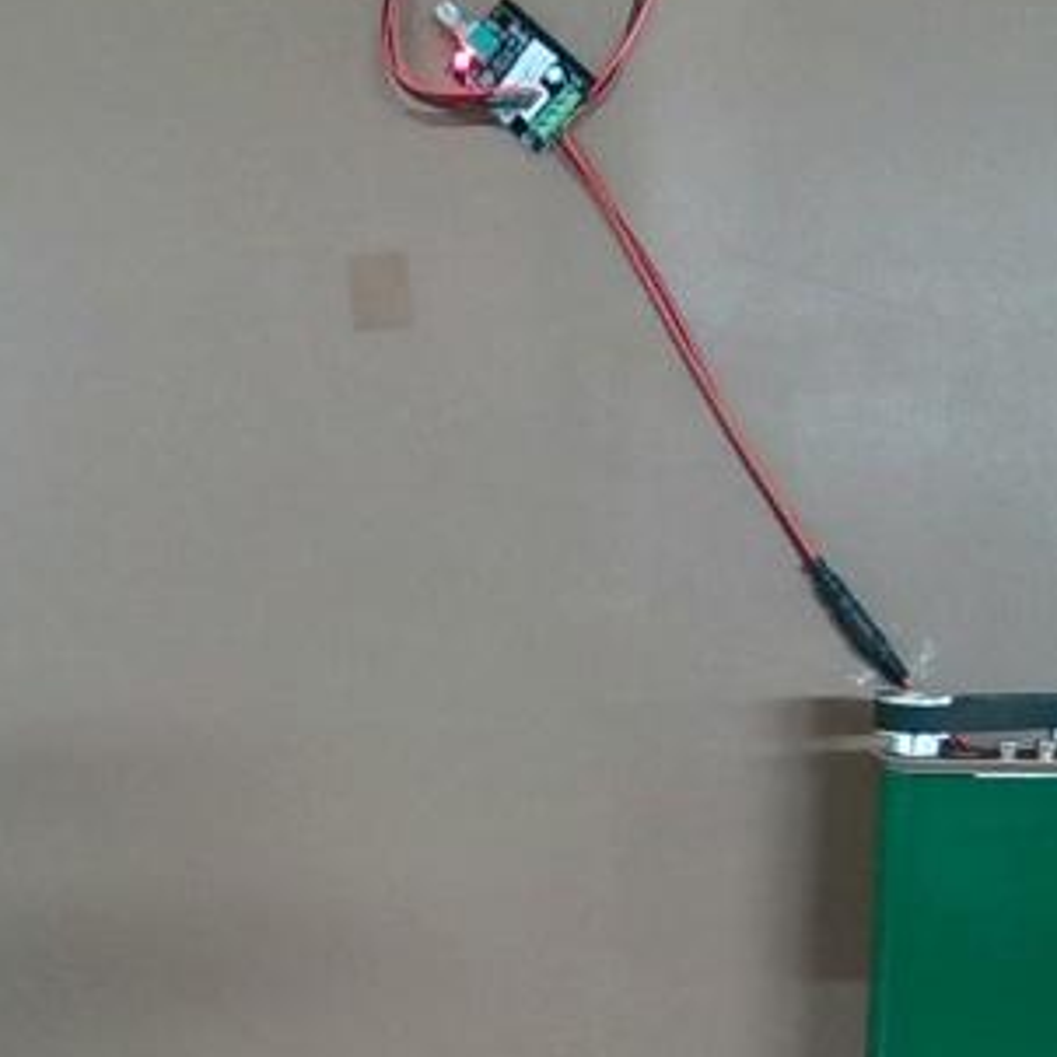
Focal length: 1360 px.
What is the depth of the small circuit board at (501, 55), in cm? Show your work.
Actual size ≈ 6.5 cm
Endpoints: (452, 5), (568, 122)
Size in pixels = √((568 − 452)² + (122 − 5)²) = 165 px
Depth = focal length × actual size ÷ size in pixels = 1360 × 6.5 ÷ 165 = 53.6 cm
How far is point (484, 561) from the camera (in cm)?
54.5
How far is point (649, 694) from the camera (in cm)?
54.9
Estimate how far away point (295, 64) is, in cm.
52.5
